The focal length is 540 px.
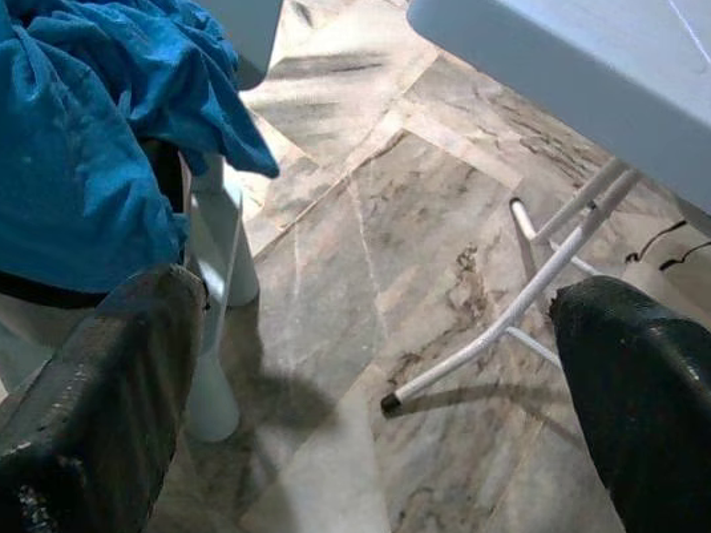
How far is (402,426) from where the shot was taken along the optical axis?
0.890m

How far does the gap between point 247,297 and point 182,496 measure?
338 millimetres

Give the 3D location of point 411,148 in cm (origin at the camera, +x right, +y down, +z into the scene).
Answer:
(12.7, -26.7, 122.2)

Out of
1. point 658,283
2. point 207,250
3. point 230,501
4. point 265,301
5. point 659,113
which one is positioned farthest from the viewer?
point 658,283

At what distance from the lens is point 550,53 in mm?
300

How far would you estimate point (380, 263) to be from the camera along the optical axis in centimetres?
104.8

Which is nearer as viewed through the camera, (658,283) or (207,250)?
(207,250)

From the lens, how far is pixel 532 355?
1.001 meters

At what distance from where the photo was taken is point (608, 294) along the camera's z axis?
8.7cm

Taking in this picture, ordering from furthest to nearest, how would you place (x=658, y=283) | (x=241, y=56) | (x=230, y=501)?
(x=658, y=283), (x=230, y=501), (x=241, y=56)

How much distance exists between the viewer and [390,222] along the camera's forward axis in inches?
43.42

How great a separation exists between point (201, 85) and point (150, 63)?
0.042 m

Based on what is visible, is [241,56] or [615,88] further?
[241,56]

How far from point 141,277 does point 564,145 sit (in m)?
1.373

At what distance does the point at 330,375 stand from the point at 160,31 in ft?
2.149

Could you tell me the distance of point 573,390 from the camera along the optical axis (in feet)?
0.309

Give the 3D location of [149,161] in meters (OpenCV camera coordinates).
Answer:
(-0.143, -0.072, 0.366)

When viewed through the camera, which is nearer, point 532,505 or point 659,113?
point 659,113

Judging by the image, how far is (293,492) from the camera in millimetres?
809

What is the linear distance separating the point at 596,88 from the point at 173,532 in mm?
779

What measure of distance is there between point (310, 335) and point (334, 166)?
398 mm

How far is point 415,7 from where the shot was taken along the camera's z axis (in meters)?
0.324

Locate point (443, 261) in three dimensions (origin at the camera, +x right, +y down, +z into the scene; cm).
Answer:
(17.7, -0.9, 107.8)
